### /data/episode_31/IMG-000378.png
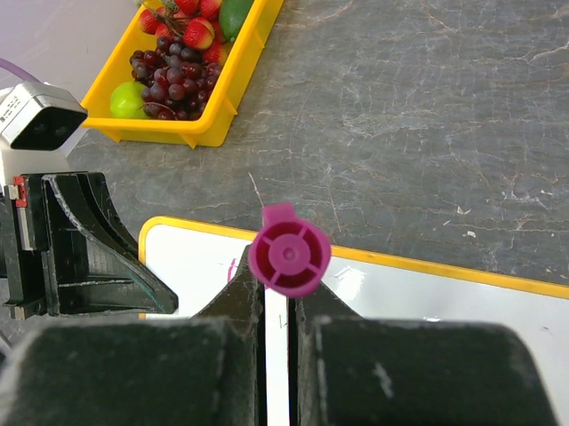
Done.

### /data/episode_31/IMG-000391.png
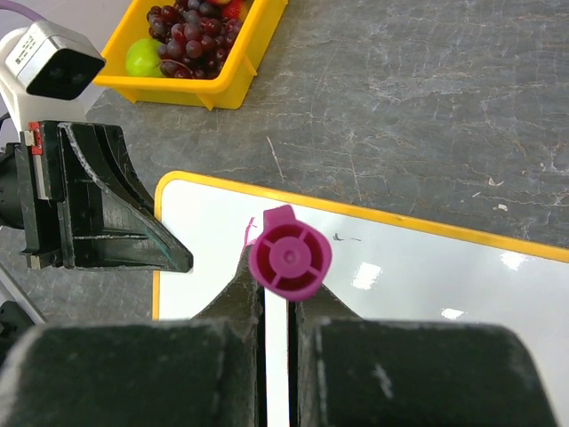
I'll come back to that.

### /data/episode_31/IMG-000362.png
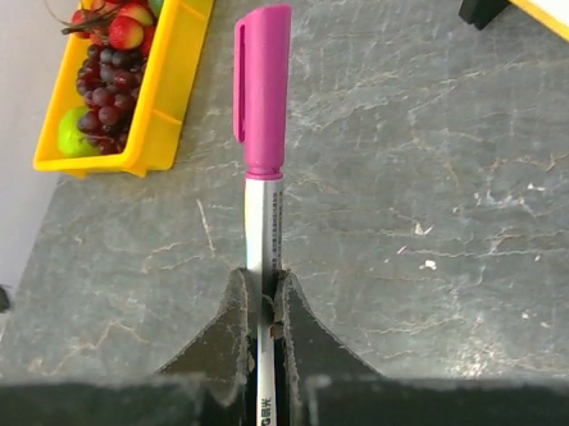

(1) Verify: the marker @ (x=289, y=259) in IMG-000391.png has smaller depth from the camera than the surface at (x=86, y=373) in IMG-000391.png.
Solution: no
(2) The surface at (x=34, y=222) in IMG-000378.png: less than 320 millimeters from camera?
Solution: yes
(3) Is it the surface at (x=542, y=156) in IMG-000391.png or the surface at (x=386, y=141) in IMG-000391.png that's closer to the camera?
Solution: the surface at (x=542, y=156) in IMG-000391.png
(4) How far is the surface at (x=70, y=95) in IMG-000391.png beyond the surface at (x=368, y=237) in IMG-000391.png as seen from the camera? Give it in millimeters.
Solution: 51 millimeters
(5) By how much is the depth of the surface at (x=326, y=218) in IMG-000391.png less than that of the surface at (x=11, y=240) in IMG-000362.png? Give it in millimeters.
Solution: 588 millimeters
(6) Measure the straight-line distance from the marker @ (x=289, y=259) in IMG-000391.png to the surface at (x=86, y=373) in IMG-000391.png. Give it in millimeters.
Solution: 48 millimeters
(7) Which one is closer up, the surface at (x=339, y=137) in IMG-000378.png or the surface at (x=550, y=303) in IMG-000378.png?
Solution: the surface at (x=550, y=303) in IMG-000378.png
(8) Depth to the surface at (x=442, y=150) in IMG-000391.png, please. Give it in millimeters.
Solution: 336 millimeters
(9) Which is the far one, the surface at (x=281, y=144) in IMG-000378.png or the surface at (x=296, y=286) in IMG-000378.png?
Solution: the surface at (x=281, y=144) in IMG-000378.png
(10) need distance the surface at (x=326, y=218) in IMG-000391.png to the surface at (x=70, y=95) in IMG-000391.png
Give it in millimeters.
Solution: 195 millimeters
